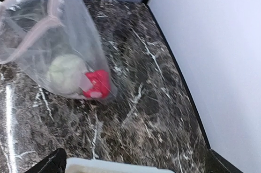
From the look of it, the red pepper @ x=97, y=84 is 14 inches from the camera.
